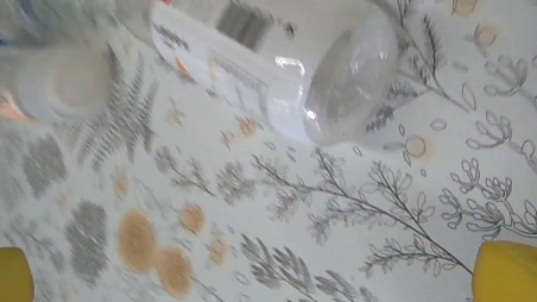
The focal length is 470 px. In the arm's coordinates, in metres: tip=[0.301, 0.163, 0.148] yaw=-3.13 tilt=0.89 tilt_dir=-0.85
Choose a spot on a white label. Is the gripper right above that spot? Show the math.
White label: pixel (267, 63)
Going straight down, the gripper lands at: (447, 220)
Offset right in the image ~ -0.040 m
Offset up in the image ~ 0.061 m
Image right, in the arm's axes = (cos(yaw), sin(yaw)) = (cos(-3.13), sin(-3.13)) = (-1.000, -0.012)
Image up, in the arm's axes = (-sin(yaw), cos(yaw)) = (0.012, -1.000)
Move = offset right * image right + offset up * image up = -0.040 * (-1.000, -0.012) + 0.061 * (0.012, -1.000) = (0.041, -0.061) m
Goal = tip + move = (0.301, 0.163) + (0.041, -0.061) = (0.342, 0.102) m
Length of the move = sqrt(0.041**2 + (-0.061)**2) = 0.073 m
Lined up (within 0.02 m)? 0.073 >= 0.02, so no
